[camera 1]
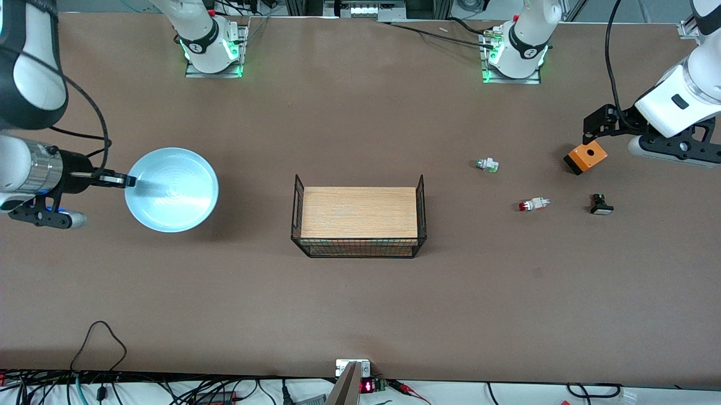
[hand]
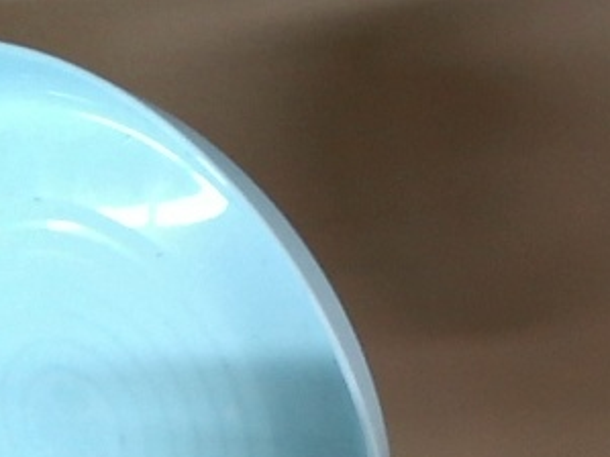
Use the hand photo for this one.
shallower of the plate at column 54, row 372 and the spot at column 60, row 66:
the spot at column 60, row 66
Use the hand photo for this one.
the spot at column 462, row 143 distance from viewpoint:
0.438 m
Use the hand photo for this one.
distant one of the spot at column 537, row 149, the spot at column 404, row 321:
the spot at column 404, row 321
